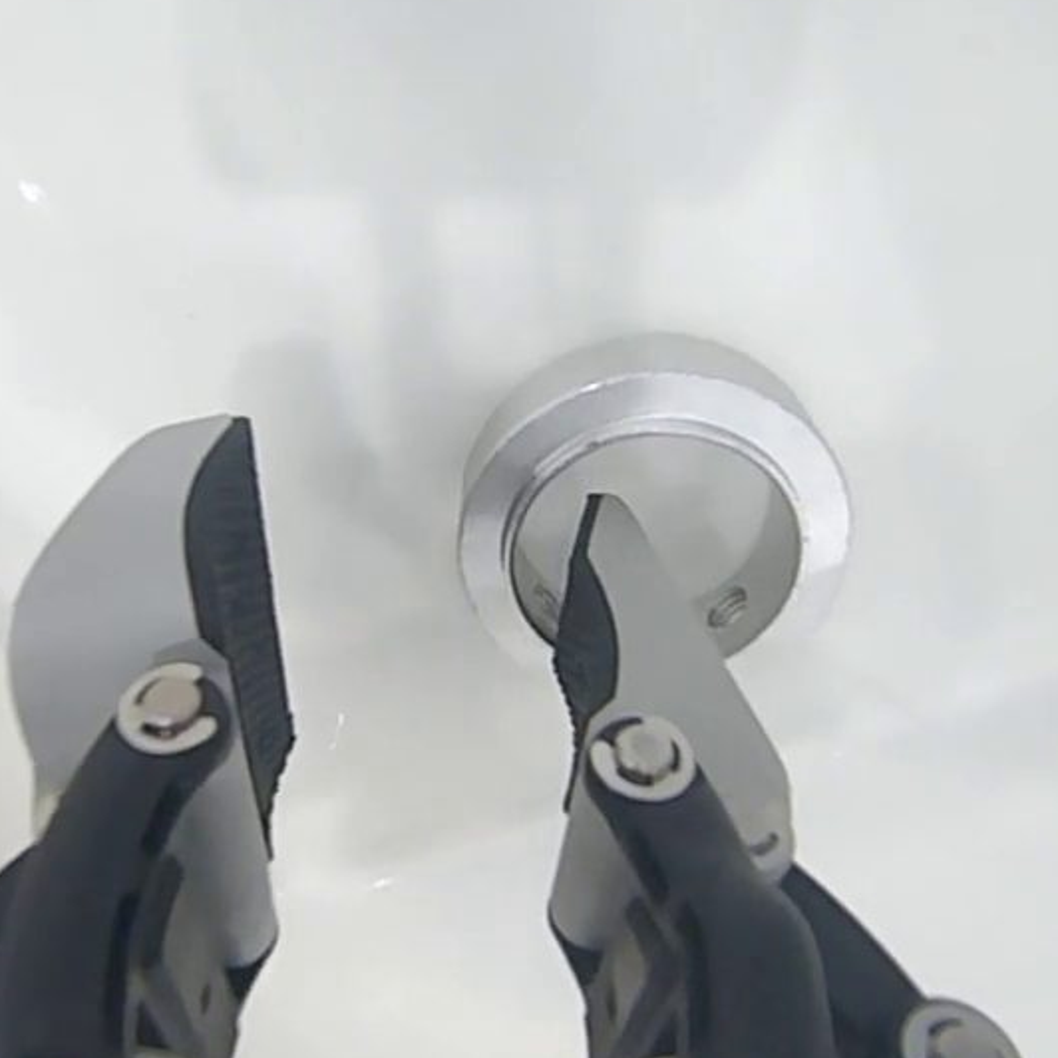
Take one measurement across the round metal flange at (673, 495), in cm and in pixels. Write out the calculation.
Physical span ≈ 4.8 cm
Endpoints: (462, 500), (846, 491)
Apparent span = √((846 - 462)² + (500 - 491)²) = 384 px
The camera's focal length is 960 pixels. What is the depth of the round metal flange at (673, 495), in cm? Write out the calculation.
Distance from the camera = focal length × physical span / apparent span = 960 × 4.8 / 384 = 12.0 cm
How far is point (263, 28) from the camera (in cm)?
11.0
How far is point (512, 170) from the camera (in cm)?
11.5
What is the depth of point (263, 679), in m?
0.101
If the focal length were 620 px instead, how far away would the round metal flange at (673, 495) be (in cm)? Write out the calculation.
Distance from the camera = focal length × physical span / apparent span = 620 × 4.8 / 384 = 7.8 cm
